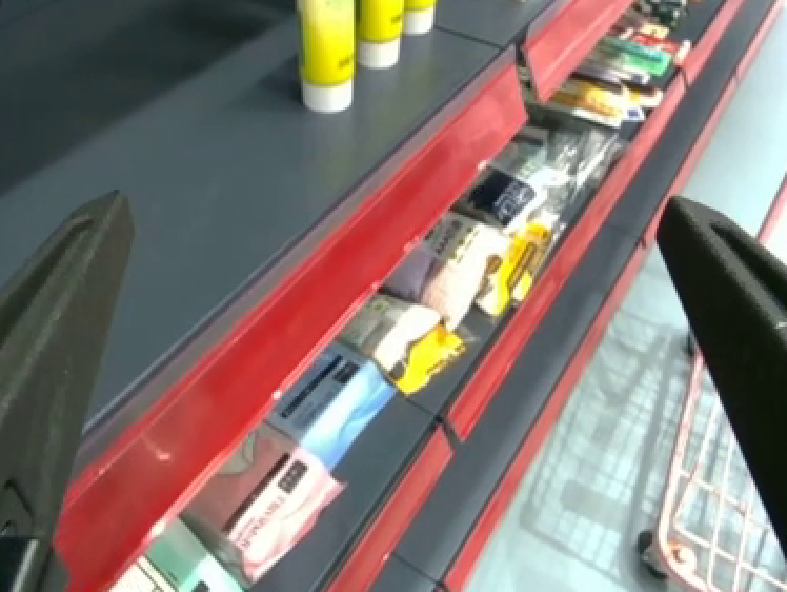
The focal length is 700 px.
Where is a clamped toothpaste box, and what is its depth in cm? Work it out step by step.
Position in the image: (323, 413)
Edge pixels: (299, 443), (368, 360)
Size in the image = √((368 - 299)² + (443 - 360)²) = 108 px
Real size ≈ 11.5 cm
Depth = focal length × real size / size in the image = 700 × 11.5 / 108 = 74.5 cm
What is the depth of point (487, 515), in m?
1.089
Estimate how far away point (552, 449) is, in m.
1.290
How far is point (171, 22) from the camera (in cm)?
48.1
